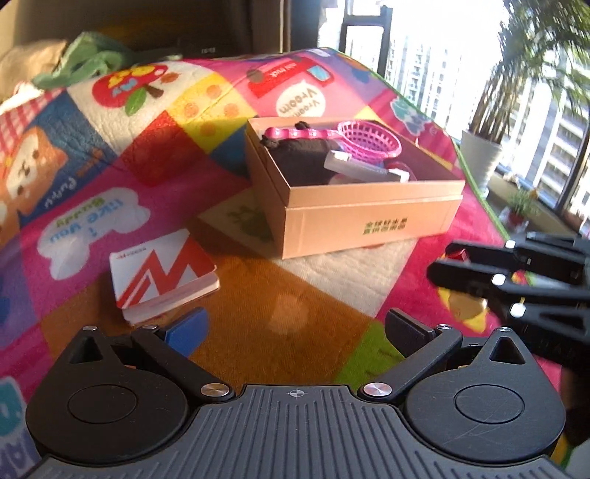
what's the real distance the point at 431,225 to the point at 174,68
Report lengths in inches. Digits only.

17.2

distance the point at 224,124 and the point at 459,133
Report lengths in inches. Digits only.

93.0

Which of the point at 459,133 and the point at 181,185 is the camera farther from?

point at 459,133

